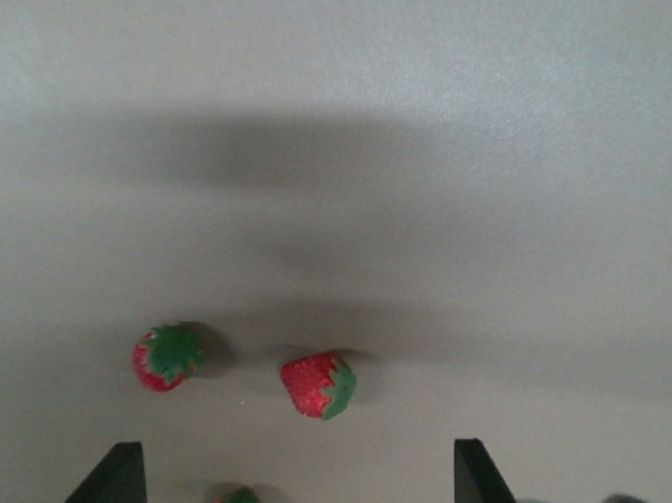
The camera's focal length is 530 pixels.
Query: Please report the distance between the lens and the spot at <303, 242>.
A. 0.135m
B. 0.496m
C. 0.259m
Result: C. 0.259m
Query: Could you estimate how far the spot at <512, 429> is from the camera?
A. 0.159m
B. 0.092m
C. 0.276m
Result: C. 0.276m
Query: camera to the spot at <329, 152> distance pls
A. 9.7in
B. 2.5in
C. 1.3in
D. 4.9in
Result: A. 9.7in
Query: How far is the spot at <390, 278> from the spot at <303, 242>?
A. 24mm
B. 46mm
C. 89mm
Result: B. 46mm
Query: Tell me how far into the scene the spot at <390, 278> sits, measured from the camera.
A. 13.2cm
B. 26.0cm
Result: B. 26.0cm
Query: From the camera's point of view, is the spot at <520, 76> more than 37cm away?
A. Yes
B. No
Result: B. No
